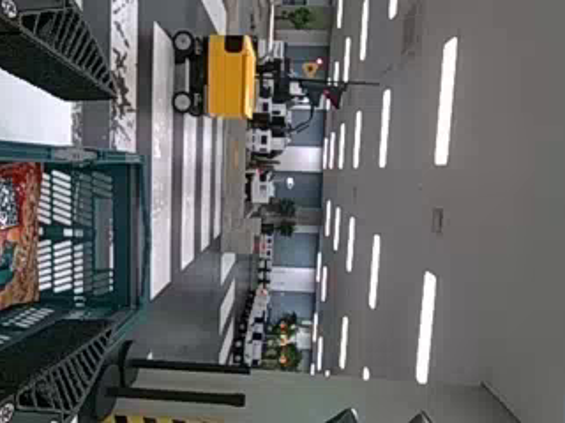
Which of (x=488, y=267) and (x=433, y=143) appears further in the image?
(x=433, y=143)

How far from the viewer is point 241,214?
815.9 cm

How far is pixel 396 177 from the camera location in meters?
5.676

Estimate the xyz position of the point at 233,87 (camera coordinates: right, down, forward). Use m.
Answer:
(-0.453, -1.153, 3.515)

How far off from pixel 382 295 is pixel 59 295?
597.5cm

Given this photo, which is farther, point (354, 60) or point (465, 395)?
point (354, 60)

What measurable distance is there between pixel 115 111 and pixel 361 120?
265.28 inches

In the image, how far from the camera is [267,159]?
10354 millimetres

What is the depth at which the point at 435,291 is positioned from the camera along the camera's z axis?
4.059 meters

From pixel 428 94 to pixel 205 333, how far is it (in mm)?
4386

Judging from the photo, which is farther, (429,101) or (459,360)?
(429,101)

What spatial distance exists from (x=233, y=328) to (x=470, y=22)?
750.0cm

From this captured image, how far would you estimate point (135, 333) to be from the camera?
283.4 centimetres

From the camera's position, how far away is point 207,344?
19.166 ft

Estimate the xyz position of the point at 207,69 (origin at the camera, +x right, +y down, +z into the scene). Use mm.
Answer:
(-691, -1304, 3462)

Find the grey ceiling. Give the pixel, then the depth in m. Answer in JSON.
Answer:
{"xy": [537, 159], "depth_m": 2.581}

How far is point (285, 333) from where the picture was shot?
1091.6 centimetres

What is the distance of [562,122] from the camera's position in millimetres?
2376
